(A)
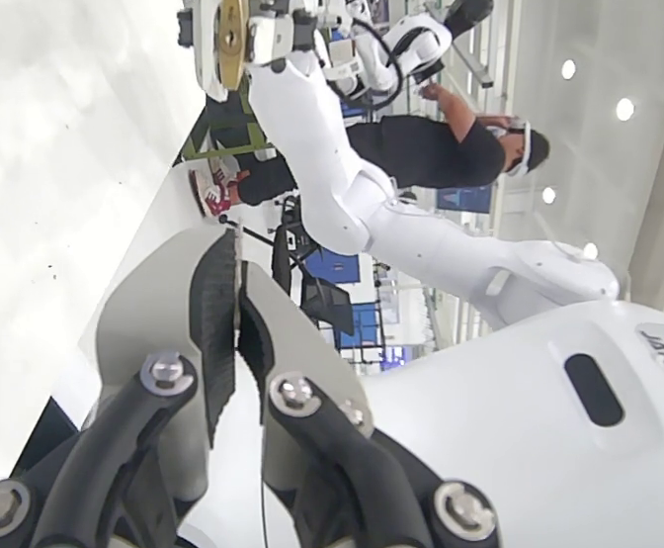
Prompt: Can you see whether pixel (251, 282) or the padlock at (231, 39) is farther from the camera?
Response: the padlock at (231, 39)

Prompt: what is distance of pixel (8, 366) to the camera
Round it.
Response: 28 centimeters

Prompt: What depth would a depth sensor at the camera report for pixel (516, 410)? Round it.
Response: 40 centimeters

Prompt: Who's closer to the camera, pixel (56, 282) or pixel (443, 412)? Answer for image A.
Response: pixel (56, 282)

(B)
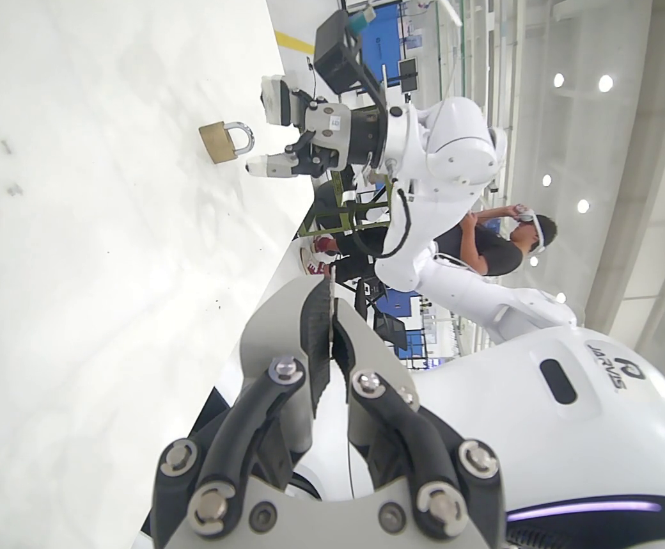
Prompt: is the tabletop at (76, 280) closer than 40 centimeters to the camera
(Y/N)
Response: Y

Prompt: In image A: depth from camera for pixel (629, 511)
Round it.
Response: 33 centimeters

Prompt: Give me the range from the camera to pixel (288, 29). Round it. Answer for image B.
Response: 276 centimeters

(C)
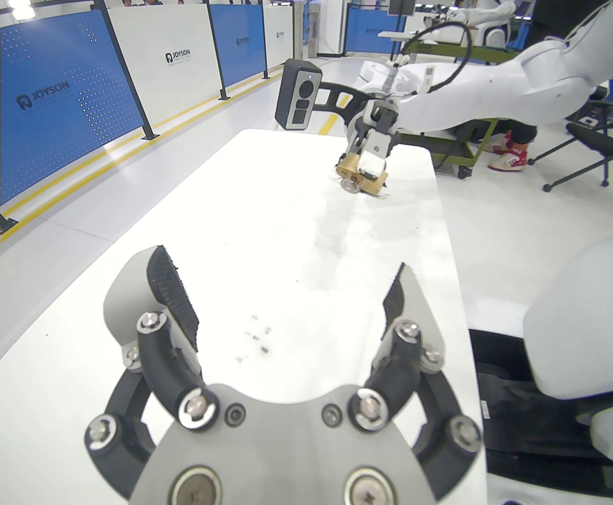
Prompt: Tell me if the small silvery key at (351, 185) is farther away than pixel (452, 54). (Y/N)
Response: N

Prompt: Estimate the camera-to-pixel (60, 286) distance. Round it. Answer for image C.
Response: 108 centimeters

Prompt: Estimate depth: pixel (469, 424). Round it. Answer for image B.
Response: 36 centimeters

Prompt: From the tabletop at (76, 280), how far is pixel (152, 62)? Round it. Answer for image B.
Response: 24 centimeters

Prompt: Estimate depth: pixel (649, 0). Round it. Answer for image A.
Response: 414 centimeters

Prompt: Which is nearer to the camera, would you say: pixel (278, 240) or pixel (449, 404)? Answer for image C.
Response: pixel (449, 404)

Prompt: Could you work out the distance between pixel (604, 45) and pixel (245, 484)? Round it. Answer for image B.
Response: 525 centimeters

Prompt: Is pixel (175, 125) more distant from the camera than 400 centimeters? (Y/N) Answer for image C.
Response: N

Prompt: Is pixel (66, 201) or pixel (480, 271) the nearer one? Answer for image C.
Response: pixel (480, 271)

